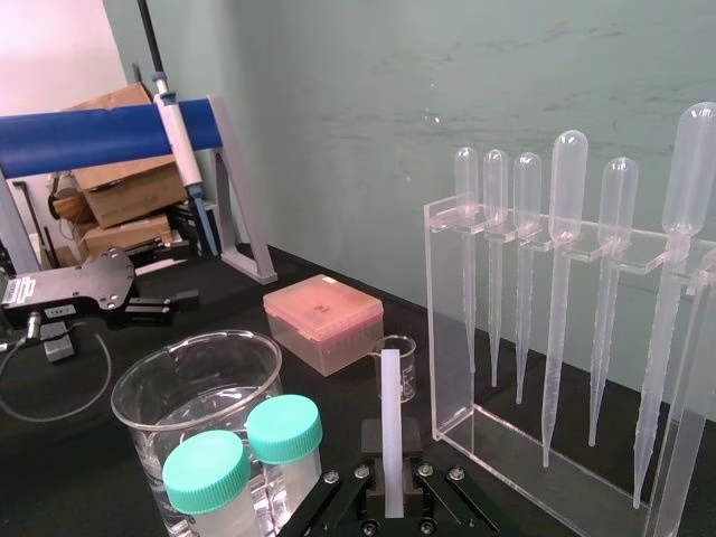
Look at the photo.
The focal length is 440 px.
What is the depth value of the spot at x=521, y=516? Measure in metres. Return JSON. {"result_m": 0.276}
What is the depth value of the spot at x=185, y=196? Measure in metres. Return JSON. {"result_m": 1.826}
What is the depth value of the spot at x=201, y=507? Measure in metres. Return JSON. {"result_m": 0.173}
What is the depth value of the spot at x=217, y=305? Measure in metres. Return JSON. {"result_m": 0.612}
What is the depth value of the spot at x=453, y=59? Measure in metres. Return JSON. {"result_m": 0.713}
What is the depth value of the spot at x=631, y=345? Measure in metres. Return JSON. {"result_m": 0.630}
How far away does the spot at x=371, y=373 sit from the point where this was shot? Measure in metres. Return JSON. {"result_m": 0.437}
